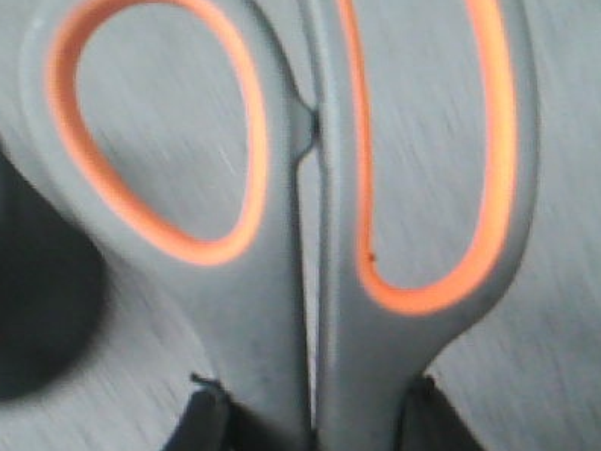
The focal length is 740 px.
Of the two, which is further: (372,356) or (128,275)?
(128,275)

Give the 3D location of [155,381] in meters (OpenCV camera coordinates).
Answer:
(-0.056, 0.061, 0.290)

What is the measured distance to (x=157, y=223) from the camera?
11.9 cm

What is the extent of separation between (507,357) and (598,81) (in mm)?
135

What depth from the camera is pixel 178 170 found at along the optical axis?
331 millimetres

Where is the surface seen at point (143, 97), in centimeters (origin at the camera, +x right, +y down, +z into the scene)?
(-7.2, -5.9, 34.7)

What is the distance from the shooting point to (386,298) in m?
0.12

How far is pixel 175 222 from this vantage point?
320 mm

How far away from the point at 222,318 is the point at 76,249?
18.4cm

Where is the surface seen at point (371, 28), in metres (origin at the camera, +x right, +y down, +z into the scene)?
(0.033, -0.093, 0.352)

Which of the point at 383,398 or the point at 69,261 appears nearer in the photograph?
the point at 383,398

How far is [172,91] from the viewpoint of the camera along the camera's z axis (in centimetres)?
34.7

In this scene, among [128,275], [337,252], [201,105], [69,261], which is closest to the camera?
[337,252]

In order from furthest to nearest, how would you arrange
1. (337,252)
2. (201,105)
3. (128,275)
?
(201,105)
(128,275)
(337,252)

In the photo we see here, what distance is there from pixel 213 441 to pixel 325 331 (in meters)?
0.03

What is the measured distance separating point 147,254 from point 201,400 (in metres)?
0.02

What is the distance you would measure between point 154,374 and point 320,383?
18.7 cm

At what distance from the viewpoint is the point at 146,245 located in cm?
11.7

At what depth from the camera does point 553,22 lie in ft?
1.13

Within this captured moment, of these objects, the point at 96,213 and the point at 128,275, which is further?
the point at 128,275

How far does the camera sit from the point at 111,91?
0.35 m

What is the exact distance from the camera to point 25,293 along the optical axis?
24.8 centimetres

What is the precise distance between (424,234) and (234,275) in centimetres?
20.2
